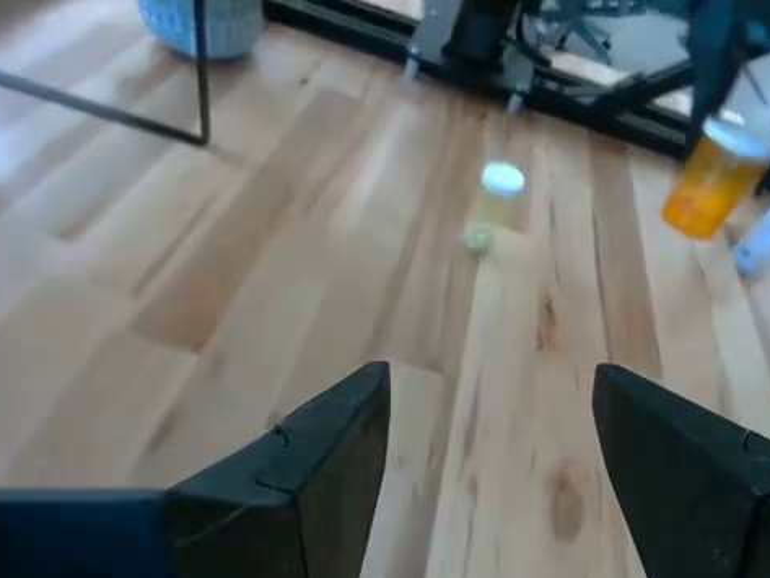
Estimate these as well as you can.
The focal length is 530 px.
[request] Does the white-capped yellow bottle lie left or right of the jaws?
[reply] Right.
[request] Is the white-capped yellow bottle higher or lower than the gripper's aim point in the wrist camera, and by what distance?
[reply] Up: 1.3 cm.
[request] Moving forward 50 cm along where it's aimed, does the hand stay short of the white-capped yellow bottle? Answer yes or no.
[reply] No.
